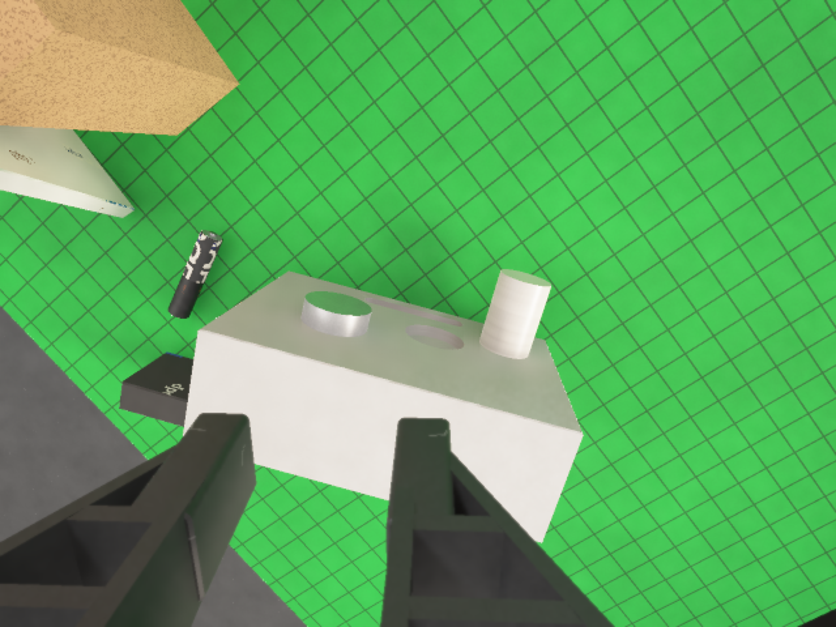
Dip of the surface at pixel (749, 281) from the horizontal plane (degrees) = 0
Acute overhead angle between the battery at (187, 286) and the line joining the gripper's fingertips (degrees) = 62
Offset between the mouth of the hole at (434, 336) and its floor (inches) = 0.2
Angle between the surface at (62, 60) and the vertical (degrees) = 0
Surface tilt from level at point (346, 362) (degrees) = 89
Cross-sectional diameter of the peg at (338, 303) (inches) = 1.0
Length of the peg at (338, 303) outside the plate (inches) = 0.3
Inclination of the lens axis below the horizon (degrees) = 73
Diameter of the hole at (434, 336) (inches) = 1.0
